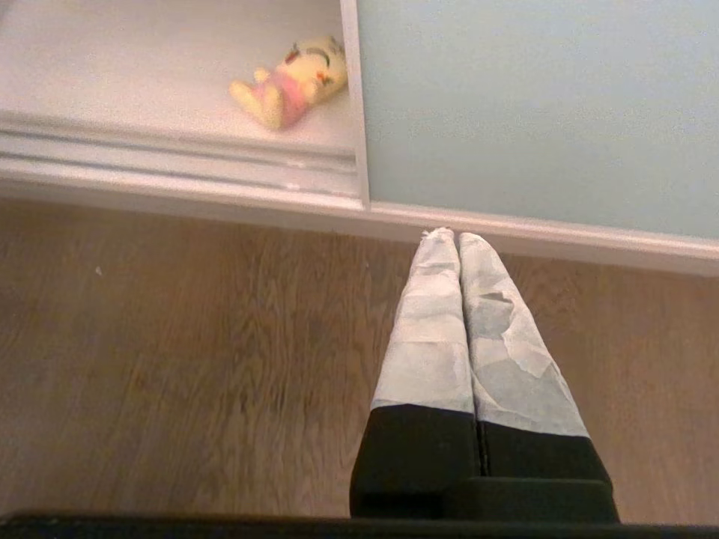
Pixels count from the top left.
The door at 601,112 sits 0.462 m from the camera.
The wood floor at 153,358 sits 0.696 m from the camera.
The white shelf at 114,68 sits 0.803 m from the camera.
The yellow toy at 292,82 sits 0.698 m from the camera.
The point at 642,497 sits 0.592 m from the camera.
